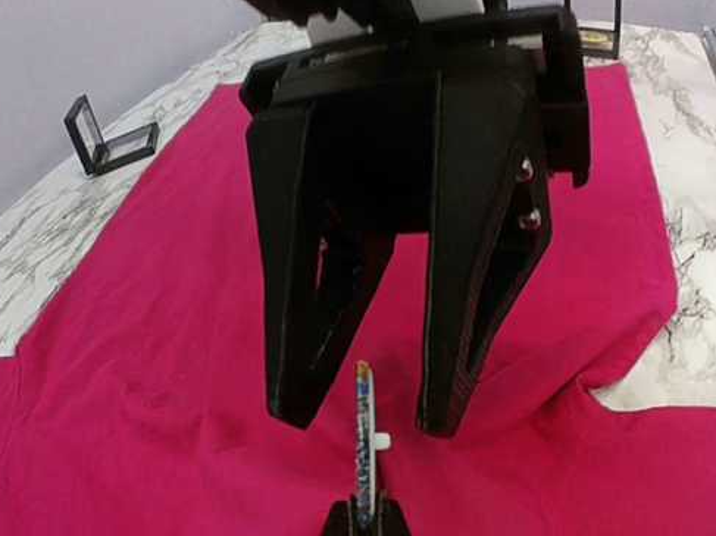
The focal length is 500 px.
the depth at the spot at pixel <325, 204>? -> about 5.2 inches
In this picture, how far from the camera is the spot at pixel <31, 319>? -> about 12.8 inches
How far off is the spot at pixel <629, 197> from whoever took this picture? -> about 11.5 inches
